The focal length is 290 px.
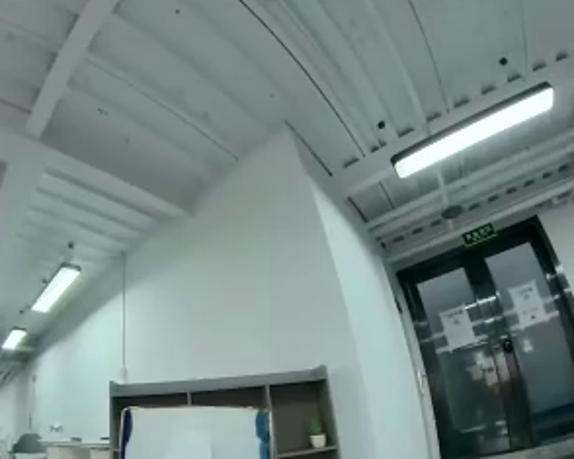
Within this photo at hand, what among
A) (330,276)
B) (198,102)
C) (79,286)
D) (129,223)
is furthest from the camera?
(79,286)

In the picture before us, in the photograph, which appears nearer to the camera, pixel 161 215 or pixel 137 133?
pixel 137 133

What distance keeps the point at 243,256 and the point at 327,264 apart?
0.561 meters

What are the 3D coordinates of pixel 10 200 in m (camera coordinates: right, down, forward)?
(-1.857, -0.346, 1.520)

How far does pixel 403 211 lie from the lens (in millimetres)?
3009

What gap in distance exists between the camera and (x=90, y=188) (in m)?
1.996

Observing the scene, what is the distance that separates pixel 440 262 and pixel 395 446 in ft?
10.048

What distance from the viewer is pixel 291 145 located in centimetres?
199.1

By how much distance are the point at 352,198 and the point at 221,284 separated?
1.695 m

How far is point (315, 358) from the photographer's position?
4.325 feet

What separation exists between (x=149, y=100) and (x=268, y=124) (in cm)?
79.6

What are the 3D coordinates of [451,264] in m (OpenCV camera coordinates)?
(2.131, 0.352, 3.818)

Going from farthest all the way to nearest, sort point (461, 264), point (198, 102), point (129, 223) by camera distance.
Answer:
point (461, 264) → point (129, 223) → point (198, 102)

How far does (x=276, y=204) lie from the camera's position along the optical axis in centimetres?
186.2

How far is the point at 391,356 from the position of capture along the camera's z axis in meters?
1.819

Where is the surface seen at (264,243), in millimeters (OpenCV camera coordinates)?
(-129, 78, 1778)

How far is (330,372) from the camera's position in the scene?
125.3 centimetres

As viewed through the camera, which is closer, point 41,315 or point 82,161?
point 82,161

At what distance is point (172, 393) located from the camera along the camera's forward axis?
0.929 m

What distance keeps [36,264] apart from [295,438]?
3033mm

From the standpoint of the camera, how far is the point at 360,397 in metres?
1.139

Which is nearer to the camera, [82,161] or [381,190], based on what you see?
[82,161]

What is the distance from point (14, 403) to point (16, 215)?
15.976 feet
